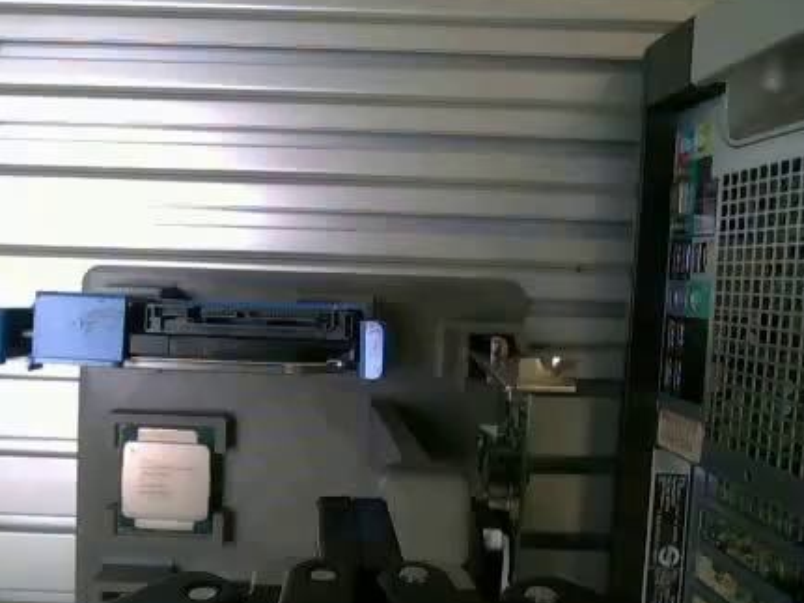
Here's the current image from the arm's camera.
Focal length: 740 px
Prompt: Does the chip lie closer to the camera than the drive, or farther from it? Format: JSON
Response: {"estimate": "farther"}

Prompt: The drive won't move. To reach it, does the chip go up or down in the image? Format: JSON
Response: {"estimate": "up"}

Prompt: which direction does the drive have to move sideways to be centered in the pic? Format: JSON
Response: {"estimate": "right"}

Prompt: Looking at this image, is the chip narrow enough for a gripper whose fingers open to 20 millimetres? Format: JSON
Response: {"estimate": false}

Prompt: Which way should someone move the chip so it appears centred left-to-right in the photo, with the camera unchanged? Format: JSON
Response: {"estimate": "right"}

